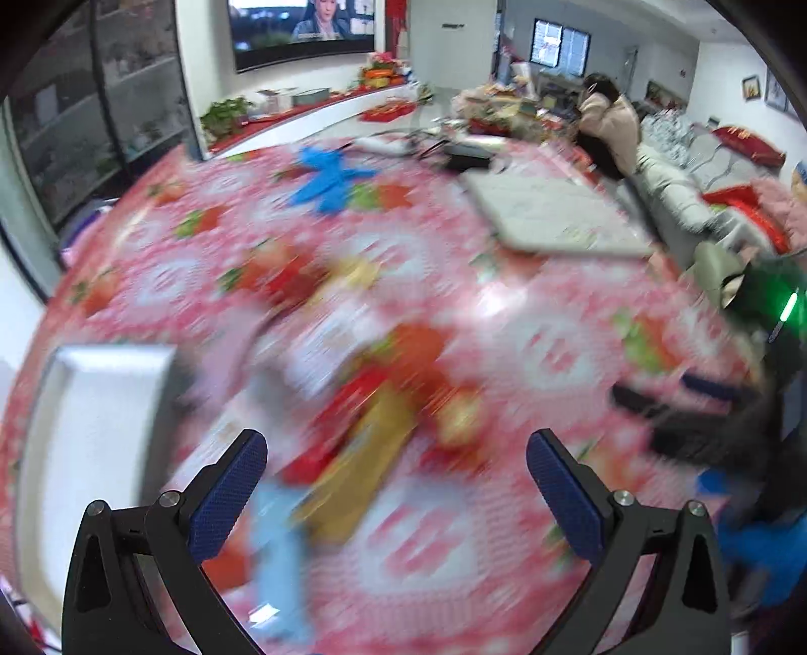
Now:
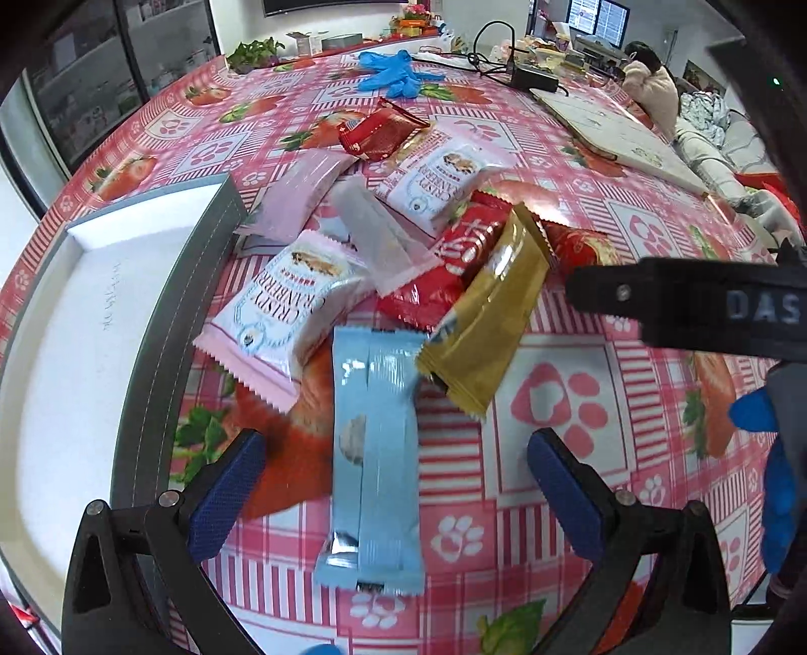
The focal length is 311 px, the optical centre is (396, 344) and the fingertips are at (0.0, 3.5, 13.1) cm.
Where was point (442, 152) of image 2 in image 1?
[322, 330]
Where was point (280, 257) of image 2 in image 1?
[213, 427]
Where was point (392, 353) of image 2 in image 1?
[286, 503]
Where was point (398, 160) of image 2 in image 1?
[295, 330]
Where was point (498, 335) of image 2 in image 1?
[353, 498]
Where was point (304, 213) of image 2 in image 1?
[229, 381]
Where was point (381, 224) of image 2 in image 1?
[277, 402]
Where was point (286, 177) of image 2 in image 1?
[218, 335]
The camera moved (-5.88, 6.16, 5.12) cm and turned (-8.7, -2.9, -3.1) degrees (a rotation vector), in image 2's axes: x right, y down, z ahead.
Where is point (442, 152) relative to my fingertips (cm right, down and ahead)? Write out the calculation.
In image 1: (322, 330)
Lens distortion: too large to triangulate
Depth ≈ 14.7 cm
Right of the camera ≈ 2.5 cm
Down from the camera ≈ -10.6 cm
From the fingertips = (right, down, depth) - fingertips = (2.5, -10.6, 14.7) - (0.0, 3.5, 13.1) = (2.5, -14.1, 1.6) cm
Would closing now pinch that exact spot? no
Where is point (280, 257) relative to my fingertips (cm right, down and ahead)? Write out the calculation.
In image 1: (213, 427)
Lens distortion: too large to triangulate
Depth ≈ 12.6 cm
Right of the camera ≈ -5.1 cm
Down from the camera ≈ -3.8 cm
From the fingertips = (right, down, depth) - fingertips = (-5.1, -3.8, 12.6) - (0.0, 3.5, 13.1) = (-5.1, -7.3, -0.5) cm
Would closing now pinch that exact spot? no
